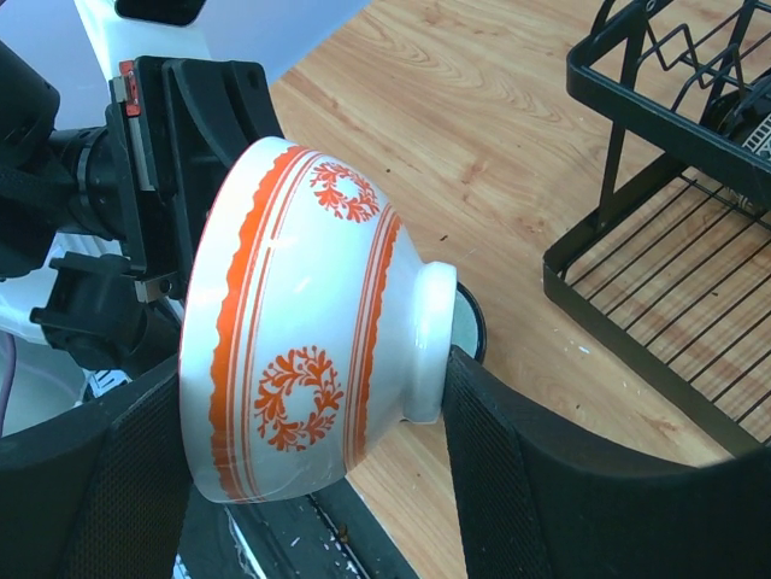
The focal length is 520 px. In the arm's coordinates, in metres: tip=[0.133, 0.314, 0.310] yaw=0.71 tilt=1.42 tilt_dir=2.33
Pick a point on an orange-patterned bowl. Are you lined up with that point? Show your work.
Orange-patterned bowl: at (319, 306)
Where the gripper would land if lowered straight down: (325, 354)
Error right in the image ≈ 0.012 m
Error up in the image ≈ -0.005 m (measured in the arm's xy plane; from this camera angle, the point appears above the landing spot)
Image right, in the arm's axes = (cos(yaw), sin(yaw)) = (cos(0.71), sin(0.71)) = (0.758, 0.652)
Image up, in the arm's axes = (-sin(yaw), cos(yaw)) = (-0.652, 0.758)
Move = error right · image right + error up · image up = 0.012 · (0.758, 0.652) + (-0.005) · (-0.652, 0.758) = (0.012, 0.004) m
Target = tip + move = (0.133, 0.314) + (0.012, 0.004) = (0.145, 0.318) m
Distance to move = √(0.012² + 0.004²) = 0.013 m
Lined up (within 0.02 m)? 0.013 < 0.02, so yes
